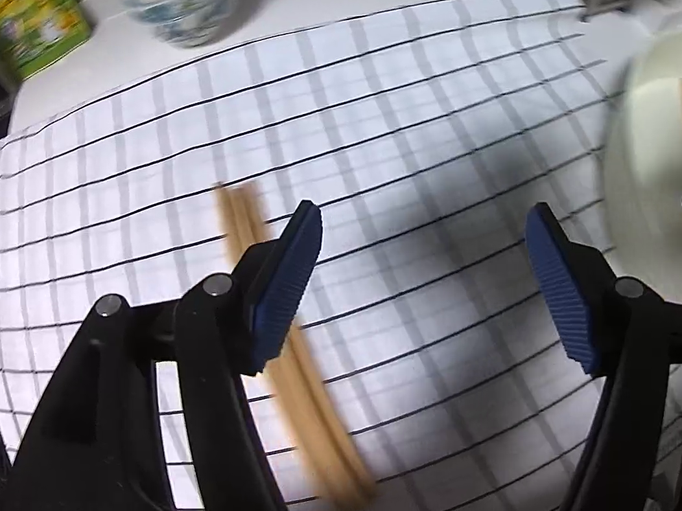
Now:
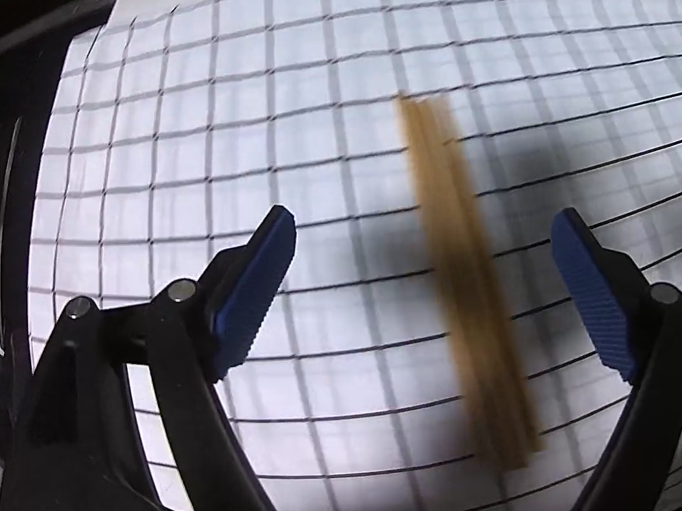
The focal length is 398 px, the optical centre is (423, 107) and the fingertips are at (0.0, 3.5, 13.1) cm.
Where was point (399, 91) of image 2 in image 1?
[217, 182]
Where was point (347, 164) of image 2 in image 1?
[182, 252]
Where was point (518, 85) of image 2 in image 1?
[326, 160]
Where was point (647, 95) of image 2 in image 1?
[470, 145]
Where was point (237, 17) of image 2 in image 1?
[95, 122]
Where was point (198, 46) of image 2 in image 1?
[70, 152]
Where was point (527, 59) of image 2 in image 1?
[336, 131]
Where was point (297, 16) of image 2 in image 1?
[138, 117]
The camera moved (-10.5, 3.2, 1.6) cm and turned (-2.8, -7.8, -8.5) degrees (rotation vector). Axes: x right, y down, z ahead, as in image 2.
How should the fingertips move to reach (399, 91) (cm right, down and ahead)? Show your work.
Match in image 1: (217, 182)
Lens distortion: too large to triangulate
Depth by eye ≈ 27.0 cm
Right of the camera = (x − centre x) × depth / focal length = (399 − 423) × 27.0 / 398 = -1.6 cm
Down from the camera = (y − centre y) × depth / focal length = (91 − 107) × 27.0 / 398 = -1.1 cm
Offset = (right, down, depth) − fingertips = (-1.6, -1.1, 27.0) − (0.0, 3.5, 13.1) = (-1.6, -4.6, 13.9) cm
Between the fingers? no
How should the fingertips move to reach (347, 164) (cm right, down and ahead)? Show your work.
Match in image 1: (182, 252)
Lens distortion: too large to triangulate
Depth by eye ≈ 24.1 cm
Right of the camera = (x − centre x) × depth / focal length = (347 − 423) × 24.1 / 398 = -4.6 cm
Down from the camera = (y − centre y) × depth / focal length = (164 − 107) × 24.1 / 398 = 3.5 cm
Offset = (right, down, depth) − fingertips = (-4.6, 3.5, 24.1) − (0.0, 3.5, 13.1) = (-4.6, 0.0, 11.0) cm
Between the fingers? no
